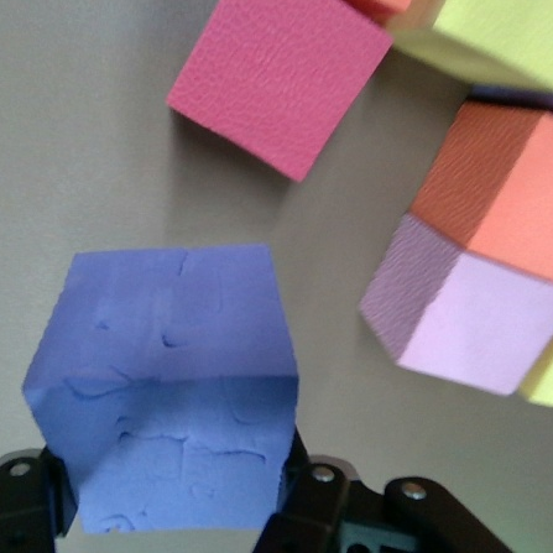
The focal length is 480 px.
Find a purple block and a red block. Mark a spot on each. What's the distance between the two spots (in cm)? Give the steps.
Purple block: pixel (165, 380), depth ≈ 10.9 cm
Red block: pixel (280, 64), depth ≈ 16.7 cm
Difference in the image plane ≈ 10.2 cm
Depth difference = 16.7 − 10.9 = 5.8 cm
Distance = √(difference in the image plane² + depth difference²) = √(10.2² + 5.8²) = 11.7 cm
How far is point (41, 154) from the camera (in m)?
0.23
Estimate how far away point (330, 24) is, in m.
0.16
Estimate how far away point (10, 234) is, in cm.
24.6
